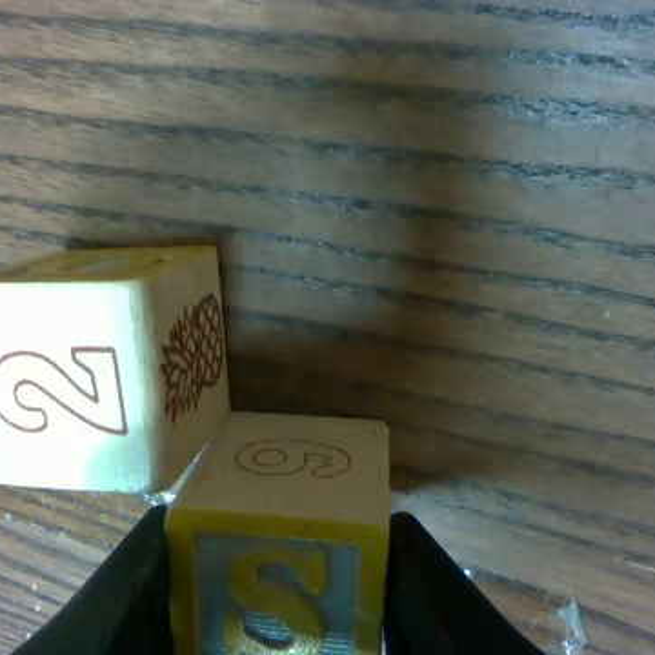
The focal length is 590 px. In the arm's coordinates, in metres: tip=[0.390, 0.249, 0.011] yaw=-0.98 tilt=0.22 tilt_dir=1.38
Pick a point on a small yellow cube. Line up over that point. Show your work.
Small yellow cube: pixel (275, 519)
Spot straight below the gripper: (297, 541)
Error right in the image ≈ 0.000 m
Error up in the image ≈ 0.014 m
Image right, in the arm's axes = (cos(yaw), sin(yaw)) = (cos(-0.98), sin(-0.98)) = (0.557, -0.830)
Image up, in the arm's axes = (-sin(yaw), cos(yaw)) = (0.830, 0.557)
Move = error right × image right + error up × image up = 0.000 × (0.557, -0.830) + 0.014 × (0.830, 0.557) = (0.012, 0.008) m
Target = tip + move = (0.390, 0.249) + (0.012, 0.008) = (0.402, 0.257) m
Distance to move = √(0.012² + 0.008²) = 0.014 m
Lined up already (within 0.02 m)? 0.014 < 0.02, so yes
